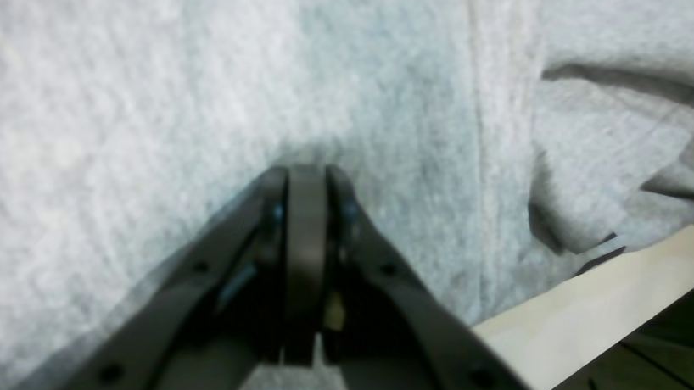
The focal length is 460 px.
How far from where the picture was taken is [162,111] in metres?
0.11

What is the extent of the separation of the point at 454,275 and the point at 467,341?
8.2 cm

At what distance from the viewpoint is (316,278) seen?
0.09 metres

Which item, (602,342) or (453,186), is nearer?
(453,186)

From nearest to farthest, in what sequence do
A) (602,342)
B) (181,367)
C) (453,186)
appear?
(181,367) → (453,186) → (602,342)

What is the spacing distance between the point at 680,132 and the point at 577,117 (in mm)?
64

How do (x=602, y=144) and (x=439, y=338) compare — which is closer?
(x=439, y=338)

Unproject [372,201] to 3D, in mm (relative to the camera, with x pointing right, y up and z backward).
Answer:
(7, -2, -138)

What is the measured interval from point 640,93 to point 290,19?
16.2 cm

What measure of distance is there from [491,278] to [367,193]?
56 millimetres

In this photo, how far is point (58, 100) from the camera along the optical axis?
0.10 metres

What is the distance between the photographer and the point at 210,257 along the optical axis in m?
0.09

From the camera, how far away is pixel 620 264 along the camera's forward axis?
22.2 cm

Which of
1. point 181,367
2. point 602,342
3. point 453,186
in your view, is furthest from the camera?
point 602,342

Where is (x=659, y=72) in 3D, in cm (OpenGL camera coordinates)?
(12.7, 5.0, -20.2)

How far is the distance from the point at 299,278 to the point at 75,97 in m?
0.07

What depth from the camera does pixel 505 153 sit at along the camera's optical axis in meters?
0.15

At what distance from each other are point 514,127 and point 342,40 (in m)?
0.06

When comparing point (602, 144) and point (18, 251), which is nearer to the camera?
point (18, 251)

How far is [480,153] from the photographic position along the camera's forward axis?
0.505ft

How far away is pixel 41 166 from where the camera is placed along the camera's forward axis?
100mm

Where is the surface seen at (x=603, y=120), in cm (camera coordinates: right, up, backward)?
(10.4, 3.0, -19.9)

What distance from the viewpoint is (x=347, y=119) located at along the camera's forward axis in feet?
0.44
